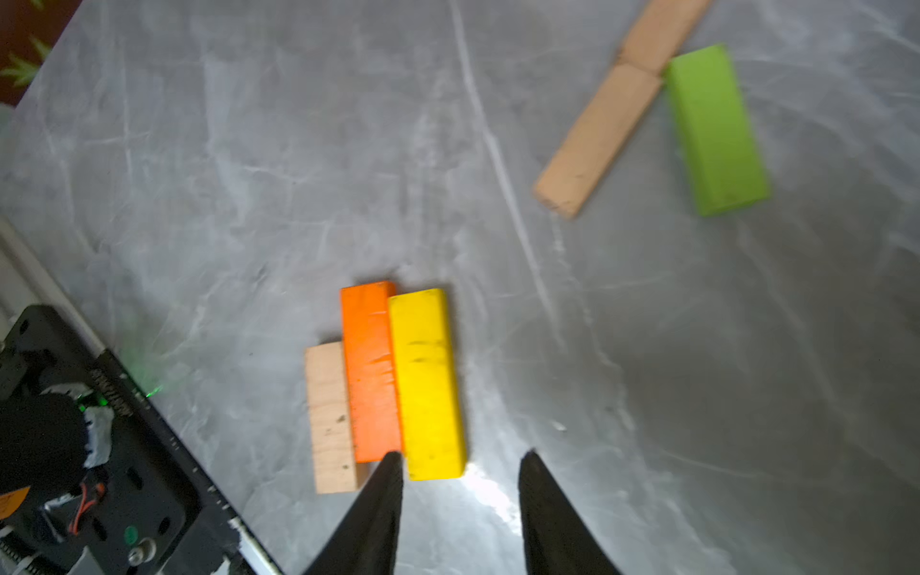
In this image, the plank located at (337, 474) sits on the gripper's left.
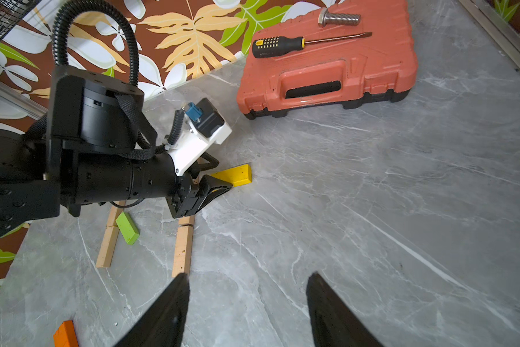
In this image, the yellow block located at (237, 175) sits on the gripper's left.
